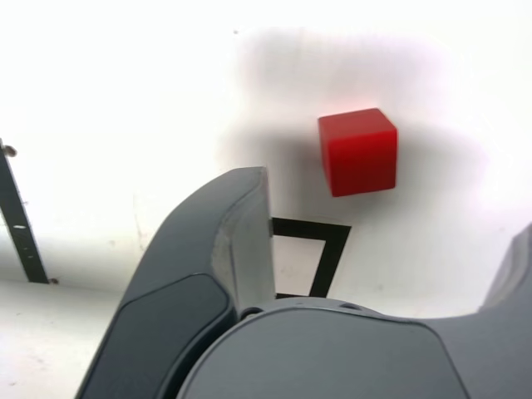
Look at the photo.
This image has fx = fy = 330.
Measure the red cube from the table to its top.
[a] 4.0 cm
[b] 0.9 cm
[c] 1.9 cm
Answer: a
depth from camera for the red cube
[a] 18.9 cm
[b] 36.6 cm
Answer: a
